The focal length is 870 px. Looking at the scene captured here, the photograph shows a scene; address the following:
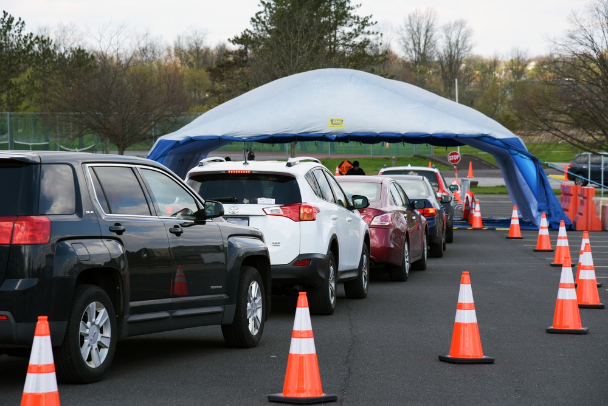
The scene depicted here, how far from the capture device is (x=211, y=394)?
243 inches

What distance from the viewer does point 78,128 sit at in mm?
45844

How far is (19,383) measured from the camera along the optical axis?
255 inches

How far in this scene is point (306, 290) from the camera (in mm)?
9922

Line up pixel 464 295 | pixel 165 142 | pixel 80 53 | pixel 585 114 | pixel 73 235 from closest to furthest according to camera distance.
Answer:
pixel 73 235, pixel 464 295, pixel 165 142, pixel 585 114, pixel 80 53

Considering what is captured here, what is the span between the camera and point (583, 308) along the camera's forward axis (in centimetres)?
1078

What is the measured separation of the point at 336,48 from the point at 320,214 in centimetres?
4857

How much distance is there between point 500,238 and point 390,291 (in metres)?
10.9

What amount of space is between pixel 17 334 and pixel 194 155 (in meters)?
21.5

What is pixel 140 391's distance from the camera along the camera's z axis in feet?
20.4

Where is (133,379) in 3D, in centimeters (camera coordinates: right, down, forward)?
(-130, 135, 665)

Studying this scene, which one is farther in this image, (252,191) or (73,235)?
(252,191)

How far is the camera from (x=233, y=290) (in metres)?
7.89

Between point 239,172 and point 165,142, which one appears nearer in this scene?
point 239,172

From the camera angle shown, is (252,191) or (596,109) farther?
(596,109)

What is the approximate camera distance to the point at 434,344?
8.21 metres

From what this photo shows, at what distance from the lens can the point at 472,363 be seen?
735 cm

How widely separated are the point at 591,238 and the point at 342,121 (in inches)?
289

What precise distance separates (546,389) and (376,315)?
3.88 m

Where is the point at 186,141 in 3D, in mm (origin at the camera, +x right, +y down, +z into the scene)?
(-3265, -1721, 24281)

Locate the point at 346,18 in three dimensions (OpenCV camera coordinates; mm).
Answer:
(2822, -12149, 57312)

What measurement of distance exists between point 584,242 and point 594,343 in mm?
2365

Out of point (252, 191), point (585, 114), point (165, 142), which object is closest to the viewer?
point (252, 191)
